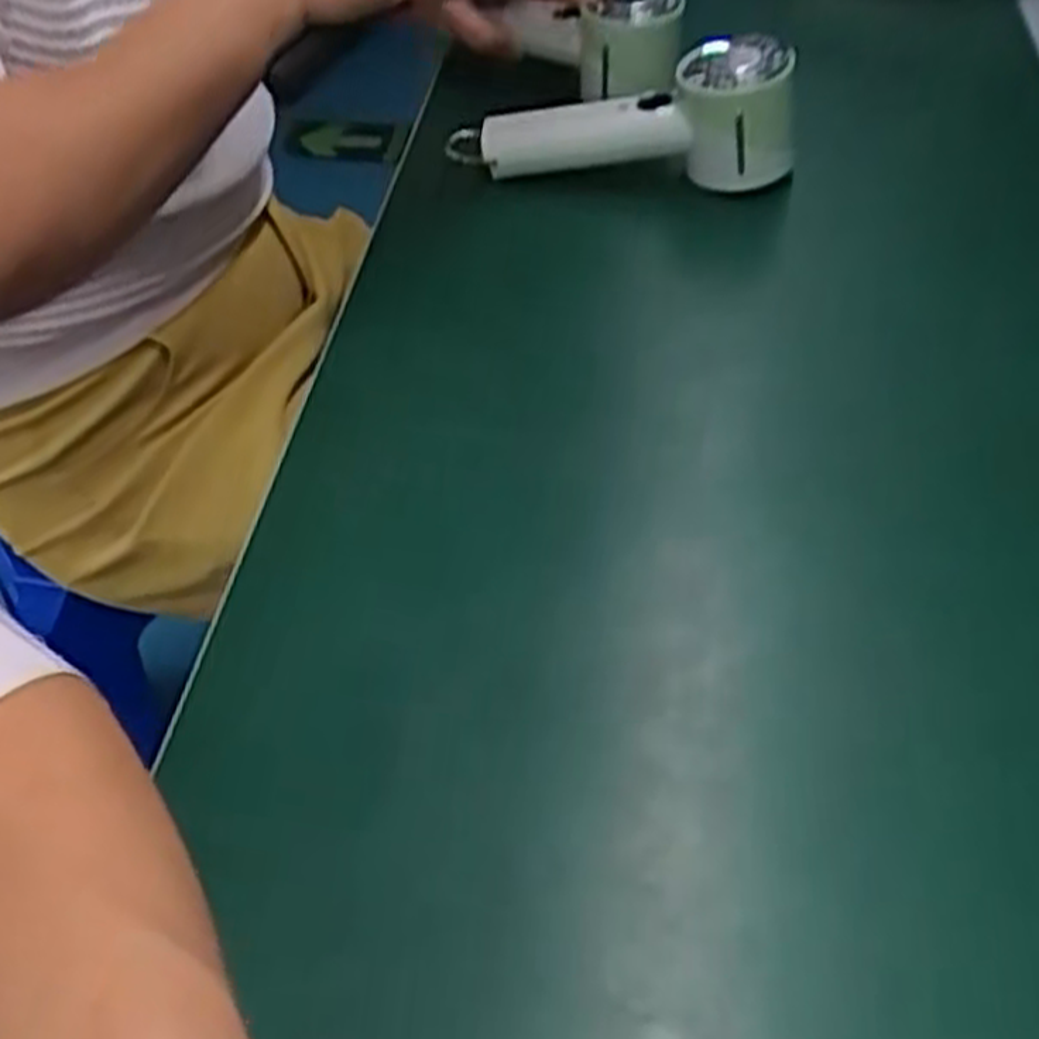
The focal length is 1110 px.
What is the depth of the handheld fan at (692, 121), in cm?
65.5
